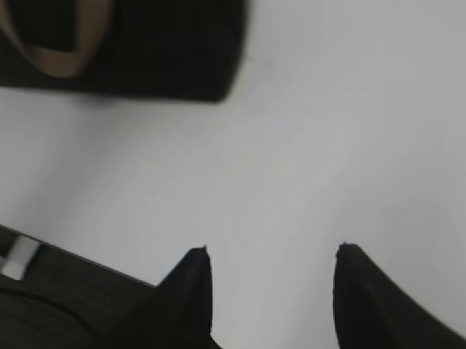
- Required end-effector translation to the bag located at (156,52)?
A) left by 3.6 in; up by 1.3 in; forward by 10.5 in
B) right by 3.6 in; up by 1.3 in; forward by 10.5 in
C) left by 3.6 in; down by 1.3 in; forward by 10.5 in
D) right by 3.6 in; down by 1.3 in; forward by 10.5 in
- A
